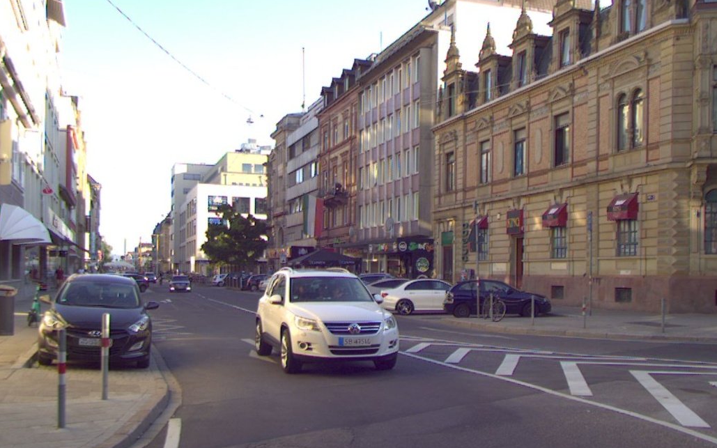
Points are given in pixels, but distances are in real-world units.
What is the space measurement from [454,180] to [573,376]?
31158mm

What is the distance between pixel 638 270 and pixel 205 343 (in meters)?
18.2

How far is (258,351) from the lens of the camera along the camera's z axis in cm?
1320

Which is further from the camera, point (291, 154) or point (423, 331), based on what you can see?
point (291, 154)

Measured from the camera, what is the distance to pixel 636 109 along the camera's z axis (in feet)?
90.5

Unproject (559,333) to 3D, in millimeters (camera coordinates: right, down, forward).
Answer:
(5416, 2854, 18805)

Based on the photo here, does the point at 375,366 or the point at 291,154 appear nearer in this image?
the point at 375,366

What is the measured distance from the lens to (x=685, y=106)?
83.0 feet

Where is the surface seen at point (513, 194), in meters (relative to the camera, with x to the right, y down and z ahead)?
(7.66, -1.38, 34.95)

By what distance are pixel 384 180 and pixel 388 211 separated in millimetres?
2063

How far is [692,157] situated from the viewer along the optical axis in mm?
24707

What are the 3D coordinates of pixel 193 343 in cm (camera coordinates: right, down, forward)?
(-359, 250, 1473)

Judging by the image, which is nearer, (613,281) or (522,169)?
(613,281)

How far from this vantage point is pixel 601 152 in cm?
2998

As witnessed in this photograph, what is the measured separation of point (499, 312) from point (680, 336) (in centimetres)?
913

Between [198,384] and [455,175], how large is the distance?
32.6m

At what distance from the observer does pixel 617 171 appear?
27722mm

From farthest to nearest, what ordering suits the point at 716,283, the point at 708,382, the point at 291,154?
the point at 291,154 > the point at 716,283 > the point at 708,382

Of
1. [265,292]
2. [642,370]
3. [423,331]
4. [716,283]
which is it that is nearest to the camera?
[642,370]

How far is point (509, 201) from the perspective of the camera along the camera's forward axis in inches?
1390

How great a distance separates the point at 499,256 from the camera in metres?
35.9

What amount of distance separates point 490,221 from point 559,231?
575 centimetres

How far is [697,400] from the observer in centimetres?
819
